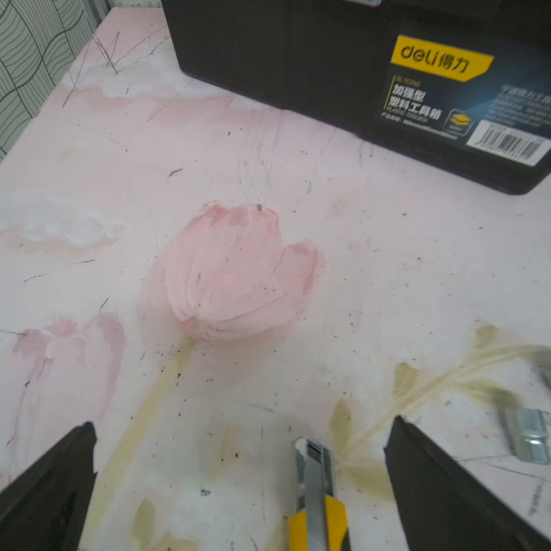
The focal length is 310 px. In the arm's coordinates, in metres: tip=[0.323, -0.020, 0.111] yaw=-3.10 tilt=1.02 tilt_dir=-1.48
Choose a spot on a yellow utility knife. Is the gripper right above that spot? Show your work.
Yellow utility knife: pixel (318, 523)
Going straight down, the gripper lands at: (254, 455)
Error right in the picture ≈ 0.029 m
Error up in the picture ≈ -0.025 m
Picture right, in the arm's axes = (cos(yaw), sin(yaw)) = (cos(-3.10), sin(-3.10)) = (-0.999, -0.042)
Picture up, in the arm's axes = (-sin(yaw), cos(yaw)) = (0.042, -0.999)
Move = error right × picture right + error up × picture up = 0.029 × (-0.999, -0.042) + (-0.025) × (0.042, -0.999) = (-0.030, 0.024) m
Target = tip + move = (0.323, -0.020) + (-0.030, 0.024) = (0.293, 0.004) m
Distance to move = √((-0.030)² + 0.024²) = 0.038 m
Lined up (within 0.02 m)? 0.038 ≥ 0.02, so no
